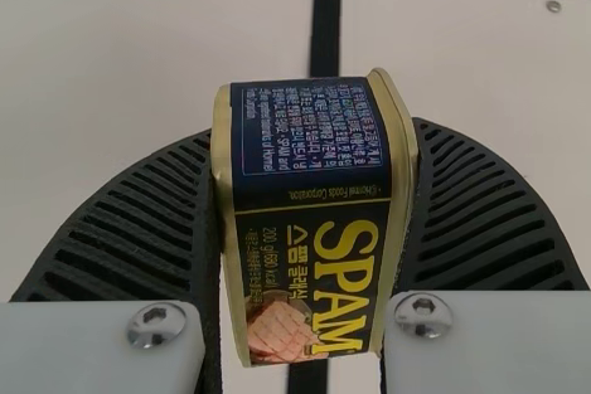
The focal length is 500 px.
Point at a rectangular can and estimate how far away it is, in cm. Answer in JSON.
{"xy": [315, 155], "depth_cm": 10.9}
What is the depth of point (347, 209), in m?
0.110
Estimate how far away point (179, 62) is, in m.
0.357
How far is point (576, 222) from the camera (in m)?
0.376
